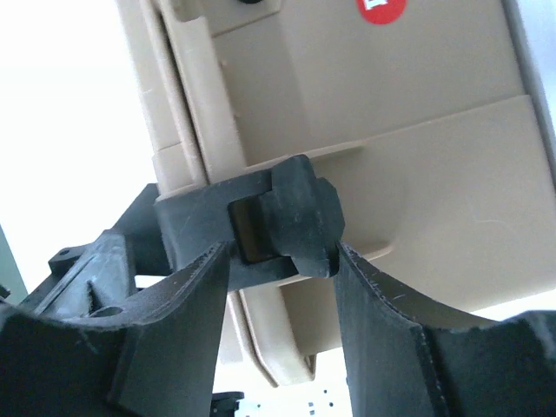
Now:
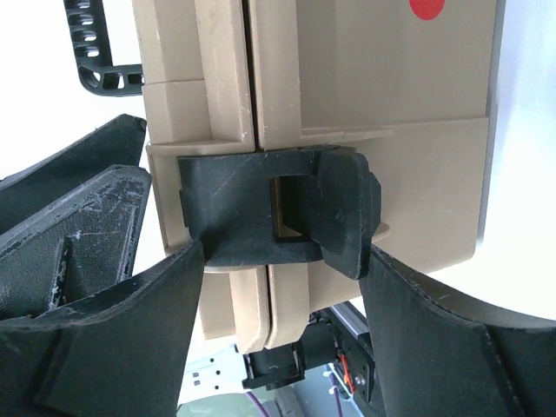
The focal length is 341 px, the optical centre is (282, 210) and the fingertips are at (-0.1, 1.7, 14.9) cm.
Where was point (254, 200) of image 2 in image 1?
[217, 227]
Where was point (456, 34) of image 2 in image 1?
[433, 22]
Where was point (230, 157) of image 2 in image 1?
[188, 194]
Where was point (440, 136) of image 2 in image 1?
[450, 133]
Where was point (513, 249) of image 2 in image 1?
out of view
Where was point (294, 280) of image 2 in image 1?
[267, 306]
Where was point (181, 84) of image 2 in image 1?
[168, 150]
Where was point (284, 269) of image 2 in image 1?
[254, 297]
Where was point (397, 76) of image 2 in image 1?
[369, 85]
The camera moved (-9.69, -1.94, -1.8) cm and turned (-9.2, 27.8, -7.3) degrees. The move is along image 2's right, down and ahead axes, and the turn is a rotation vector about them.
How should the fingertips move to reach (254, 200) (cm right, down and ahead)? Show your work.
Match in image 1: (217, 227)
Lens distortion: small
With the camera's turn undone = (217, 227) rotated by (9.2, -27.8, 7.3) degrees = (10, 145)
Parallax in x = 10 - 254 = -244 px
Pixels from centre = 10 - 282 = -272 px
Depth = (focal length * move right - pixels from centre * move ahead) / parallax = (341 * (-9.69) - (-272) * (-1.8)) / (-244) = (-3304.29 - 489.6) / (-244) = -3793.89 / (-244) = 15.5 cm
Right of the camera = (x - centre x) * depth / focal length = (254 - 282) * 15.5 / 341 = -1.3 cm
Down from the camera = (y - centre y) * depth / focal length = (200 - 210) * 15.5 / 341 = -0.5 cm
Offset = (right, down, depth) - fingertips = (-1.3, -0.5, 15.5) - (-0.1, 1.7, 14.9) = (-1.2, -2.2, 0.6) cm
Would the fingertips close on that exact spot? no
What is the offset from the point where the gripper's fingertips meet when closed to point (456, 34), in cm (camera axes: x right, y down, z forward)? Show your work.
Match in image 1: (433, 22)
Lens distortion: small
With the camera's turn undone = (433, 22) rotated by (9.2, -27.8, 7.3) degrees = (290, -21)
Parallax in x = 290 - 456 = -166 px
Pixels from centre = 290 - 282 = 8 px
Depth = (focal length * move right - pixels from centre * move ahead) / parallax = (341 * (-9.69) - 8 * (-1.8)) / (-166) = (-3304.29 - (-14.4)) / (-166) = -3289.89 / (-166) = 19.8 cm
Right of the camera ≈ 10.3 cm
Down from the camera ≈ -10.4 cm
Offset = (right, down, depth) - fingertips = (10.3, -10.4, 19.8) - (-0.1, 1.7, 14.9) = (10.4, -12.1, 4.9) cm
Would the fingertips close on that exact spot? no
